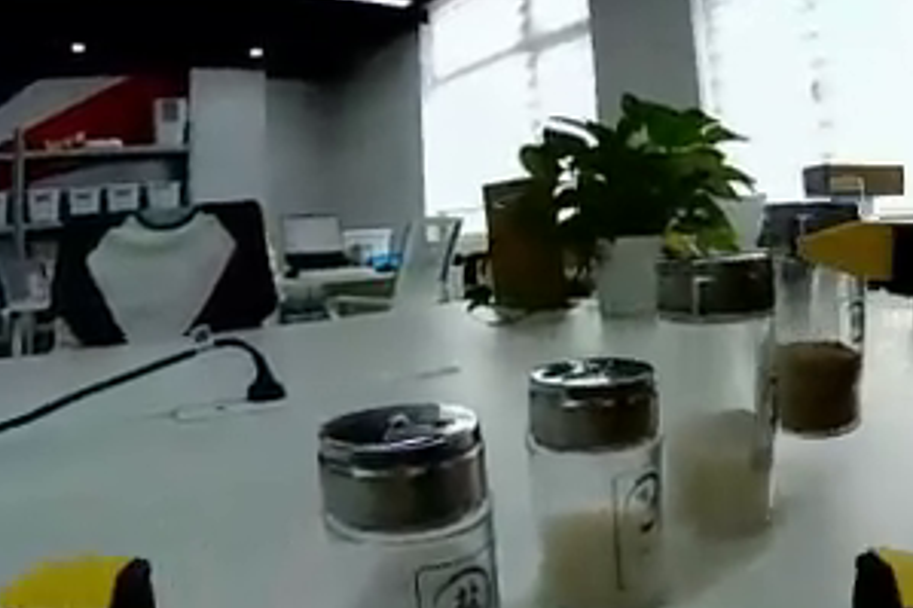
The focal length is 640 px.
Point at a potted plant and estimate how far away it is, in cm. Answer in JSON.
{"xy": [642, 181], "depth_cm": 99.5}
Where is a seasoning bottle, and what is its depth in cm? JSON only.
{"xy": [593, 407], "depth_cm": 19.8}
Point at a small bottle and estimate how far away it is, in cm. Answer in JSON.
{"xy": [716, 300], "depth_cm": 25.2}
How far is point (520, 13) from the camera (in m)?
3.613
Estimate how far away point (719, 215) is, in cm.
103.8
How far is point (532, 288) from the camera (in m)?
1.194
